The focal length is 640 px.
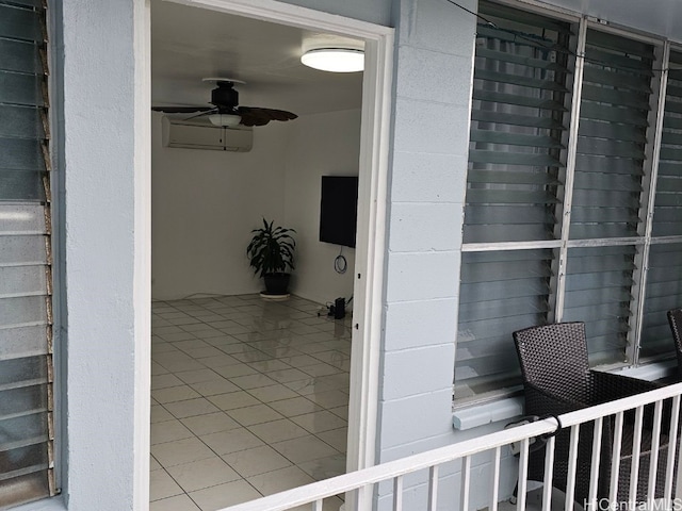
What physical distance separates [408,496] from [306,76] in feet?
11.1

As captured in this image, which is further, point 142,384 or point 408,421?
point 408,421

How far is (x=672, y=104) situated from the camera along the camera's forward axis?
3.59 m

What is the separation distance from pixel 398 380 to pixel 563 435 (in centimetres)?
74

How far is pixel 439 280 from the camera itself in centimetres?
266

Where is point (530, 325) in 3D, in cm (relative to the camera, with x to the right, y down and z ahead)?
(93, 34, 312)

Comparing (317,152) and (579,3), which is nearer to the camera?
(579,3)

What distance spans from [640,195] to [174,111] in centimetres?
392

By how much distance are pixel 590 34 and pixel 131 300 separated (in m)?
2.48

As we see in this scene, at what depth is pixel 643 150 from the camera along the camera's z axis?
3432 mm

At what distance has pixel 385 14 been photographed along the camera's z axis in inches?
95.4

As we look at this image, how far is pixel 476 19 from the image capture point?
2.63 meters

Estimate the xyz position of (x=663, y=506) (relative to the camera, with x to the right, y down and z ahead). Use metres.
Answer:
(1.13, 0.88, 2.24)

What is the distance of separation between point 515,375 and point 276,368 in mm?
2417

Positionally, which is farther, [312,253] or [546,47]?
[312,253]

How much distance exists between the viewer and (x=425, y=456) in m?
1.57

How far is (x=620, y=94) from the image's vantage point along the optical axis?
330cm

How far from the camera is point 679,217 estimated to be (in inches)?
147

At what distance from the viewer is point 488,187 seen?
2850mm

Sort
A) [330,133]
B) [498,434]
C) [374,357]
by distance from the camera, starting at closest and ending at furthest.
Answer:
[498,434] → [374,357] → [330,133]

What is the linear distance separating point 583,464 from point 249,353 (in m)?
3.38

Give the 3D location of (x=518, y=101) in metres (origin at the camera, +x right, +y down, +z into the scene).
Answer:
(0.80, -0.69, 2.87)

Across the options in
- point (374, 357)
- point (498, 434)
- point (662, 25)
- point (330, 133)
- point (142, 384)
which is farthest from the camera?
point (330, 133)
